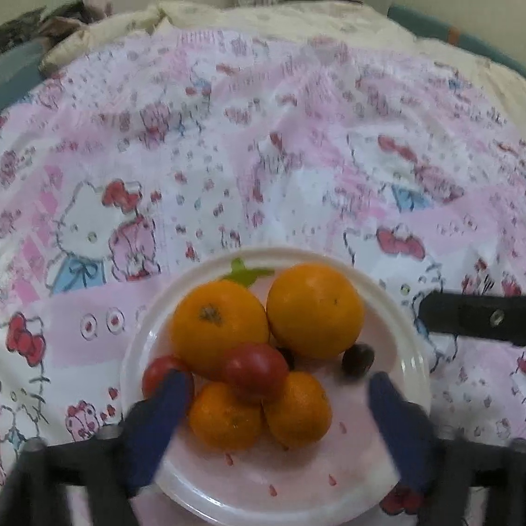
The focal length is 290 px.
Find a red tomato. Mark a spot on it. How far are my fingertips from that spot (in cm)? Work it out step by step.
Where the fingertips would meet: pixel (275, 374), depth ~ 13.1 cm
Red tomato: pixel (256, 373), depth ~ 13.7 cm
Forward = object depth - fingertip depth = 13.7 - 13.1 = 0.6 cm
Right of the fingertips ~ -0.9 cm
Down from the fingertips ~ 0.1 cm
Total distance = sqrt(forward**2 + right**2 + down**2) = sqrt(0.6**2 + (-0.9)**2 + 0.1**2) = 1.1 cm
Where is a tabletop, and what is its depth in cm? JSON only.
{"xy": [228, 154], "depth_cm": 26.6}
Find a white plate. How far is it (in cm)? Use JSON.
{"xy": [344, 501], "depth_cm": 13.0}
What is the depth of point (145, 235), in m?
0.218
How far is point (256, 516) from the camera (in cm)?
12.3
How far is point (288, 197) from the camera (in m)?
0.257
